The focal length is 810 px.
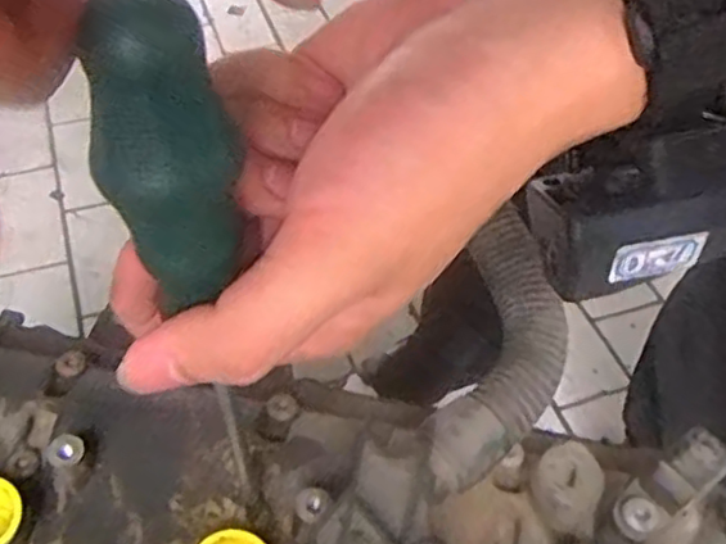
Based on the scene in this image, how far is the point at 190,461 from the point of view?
11.60 inches

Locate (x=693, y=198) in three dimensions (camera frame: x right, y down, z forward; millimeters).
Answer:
(84, -19, 212)

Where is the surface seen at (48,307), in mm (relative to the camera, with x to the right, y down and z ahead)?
(-428, 48, 1070)

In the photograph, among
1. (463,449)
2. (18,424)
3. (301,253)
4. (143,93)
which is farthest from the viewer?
(18,424)

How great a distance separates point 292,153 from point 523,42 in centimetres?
6.4

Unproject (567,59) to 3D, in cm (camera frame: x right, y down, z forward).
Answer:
(4.6, -4.8, 18.6)

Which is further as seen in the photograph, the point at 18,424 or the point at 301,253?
the point at 18,424

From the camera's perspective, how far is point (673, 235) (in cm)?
21.5

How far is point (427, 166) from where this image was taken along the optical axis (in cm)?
18.3

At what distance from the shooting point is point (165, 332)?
0.620 feet

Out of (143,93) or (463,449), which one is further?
(463,449)

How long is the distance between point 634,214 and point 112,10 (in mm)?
136

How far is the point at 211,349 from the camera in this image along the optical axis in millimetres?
183

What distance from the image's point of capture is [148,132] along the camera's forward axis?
0.518ft

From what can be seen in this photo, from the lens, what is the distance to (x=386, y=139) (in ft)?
0.600

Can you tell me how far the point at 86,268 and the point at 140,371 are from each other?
941 mm

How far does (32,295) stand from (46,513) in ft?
2.819

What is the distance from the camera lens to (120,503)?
0.279 m

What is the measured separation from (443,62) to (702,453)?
0.162 m

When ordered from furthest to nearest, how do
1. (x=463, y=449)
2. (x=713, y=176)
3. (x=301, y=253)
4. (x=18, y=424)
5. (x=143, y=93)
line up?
(x=18, y=424) → (x=463, y=449) → (x=713, y=176) → (x=301, y=253) → (x=143, y=93)

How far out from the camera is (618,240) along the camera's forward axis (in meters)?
0.213

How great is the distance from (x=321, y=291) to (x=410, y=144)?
3.9 cm

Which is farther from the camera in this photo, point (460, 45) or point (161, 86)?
point (460, 45)
